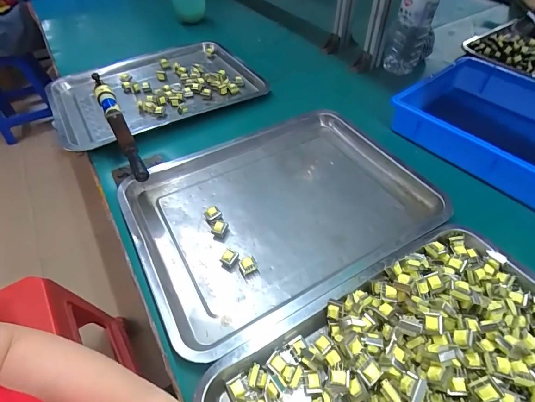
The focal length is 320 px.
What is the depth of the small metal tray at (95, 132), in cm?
66.0
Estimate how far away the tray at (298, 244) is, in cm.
45.5
